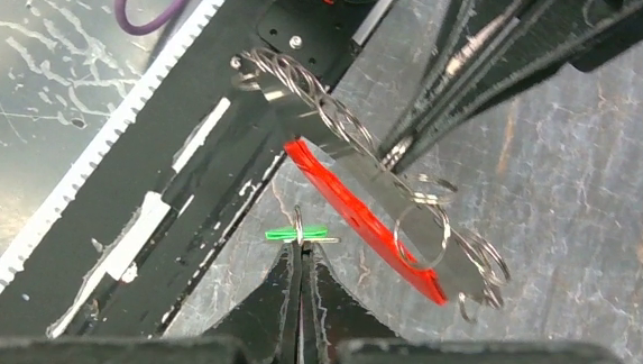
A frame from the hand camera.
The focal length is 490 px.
(1) Can you tell me which is farther away, the spot at pixel (363, 139) or the spot at pixel (367, 261)?
Solution: The spot at pixel (367, 261) lies farther out.
(2) The spot at pixel (639, 33): less than 70 mm from camera?
Solution: no
(3) What's the camera's distance to the spot at pixel (86, 155)?
Solution: I'd estimate 374 mm.
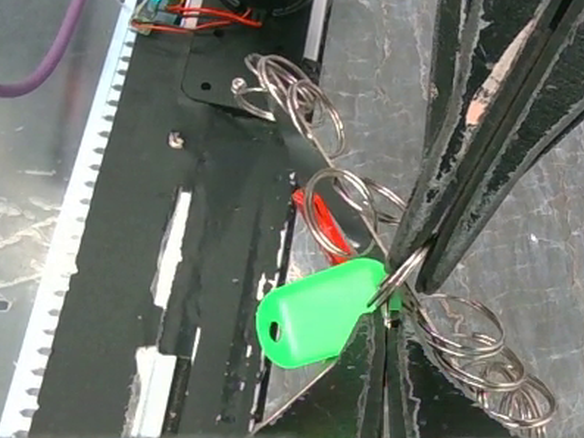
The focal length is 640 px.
(4) The spot at pixel (490, 199): less than 170 mm from camera?
Solution: yes
(5) What's the camera's distance to the spot at pixel (153, 265)?
Solution: I'd estimate 380 mm.
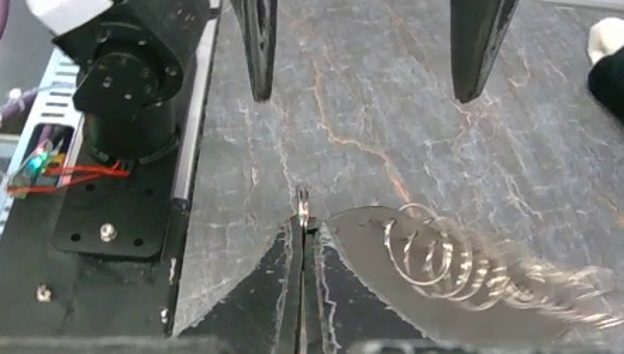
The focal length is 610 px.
(6) The spot at pixel (437, 323): less than 940 mm from camera?
Solution: yes
(7) What's the camera's distance to the spot at pixel (590, 116)?
Solution: I'd estimate 534 mm.
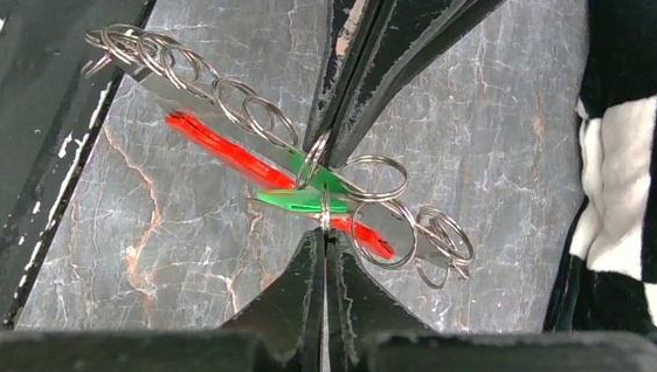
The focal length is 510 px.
(8) The spot at pixel (255, 308): less than 200 mm from camera?
Solution: yes
(9) What's the camera's distance to the spot at pixel (147, 178)?
Solution: I'd estimate 310 mm.
